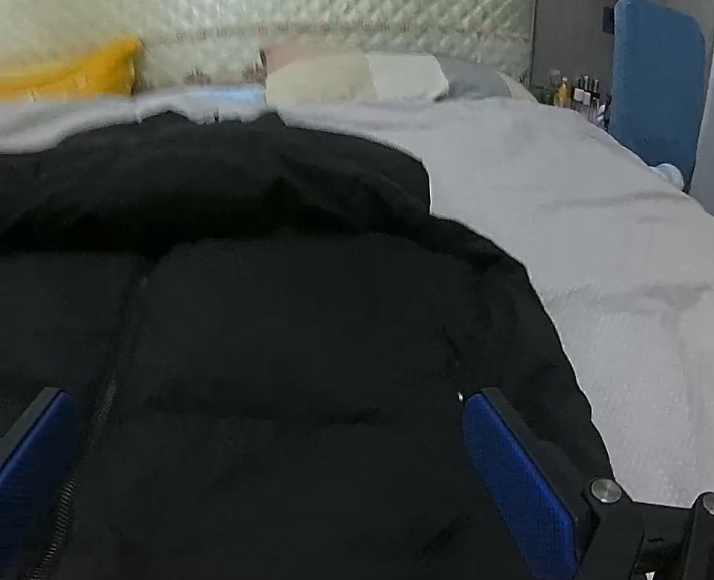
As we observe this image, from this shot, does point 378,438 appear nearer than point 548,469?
No

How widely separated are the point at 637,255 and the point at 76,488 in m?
0.550

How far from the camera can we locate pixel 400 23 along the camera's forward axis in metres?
1.069

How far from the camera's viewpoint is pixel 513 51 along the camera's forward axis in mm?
1151

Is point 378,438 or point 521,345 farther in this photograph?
point 521,345

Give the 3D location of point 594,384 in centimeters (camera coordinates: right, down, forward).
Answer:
(16.5, 6.6, 28.2)

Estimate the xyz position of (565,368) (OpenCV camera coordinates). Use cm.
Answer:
(12.5, 4.7, 25.1)

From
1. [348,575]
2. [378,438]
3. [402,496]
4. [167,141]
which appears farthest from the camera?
[167,141]

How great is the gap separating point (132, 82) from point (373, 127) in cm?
76.0

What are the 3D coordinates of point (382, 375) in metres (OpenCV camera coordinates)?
(0.015, 0.047, 0.249)

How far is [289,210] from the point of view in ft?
1.092

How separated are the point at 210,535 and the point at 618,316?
1.108ft

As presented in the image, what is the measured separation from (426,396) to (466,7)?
3.886ft

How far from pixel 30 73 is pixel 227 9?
22.41 inches

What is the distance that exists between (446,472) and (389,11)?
1169 mm

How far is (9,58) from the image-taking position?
0.913m

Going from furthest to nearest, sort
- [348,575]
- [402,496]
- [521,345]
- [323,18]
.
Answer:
[323,18] → [521,345] → [402,496] → [348,575]

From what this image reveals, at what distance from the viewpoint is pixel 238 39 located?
3.428ft

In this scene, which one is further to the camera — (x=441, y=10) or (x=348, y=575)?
(x=441, y=10)

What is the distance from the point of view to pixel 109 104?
78.1 cm

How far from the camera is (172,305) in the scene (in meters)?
0.265

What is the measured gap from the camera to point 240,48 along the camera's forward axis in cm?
105.8

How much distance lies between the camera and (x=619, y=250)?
1.530 ft
